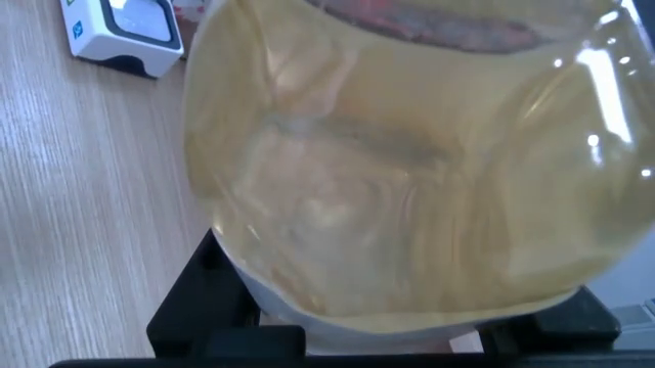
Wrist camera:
Question: Is the spot at column 48, row 145 less than 70 centimetres out from the lens?
Answer: yes

Question: whats closer to the camera the spot at column 97, row 250 or the spot at column 147, row 197
Answer: the spot at column 97, row 250

Question: How far are the spot at column 59, row 268 and the spot at column 48, row 39 from each other?
Answer: around 25.9 centimetres

Question: Guess how far the spot at column 66, row 99 is from the lens.
Answer: around 36.5 centimetres

Question: What's the range from the camera to the spot at column 31, row 60?
Answer: around 35.0 centimetres

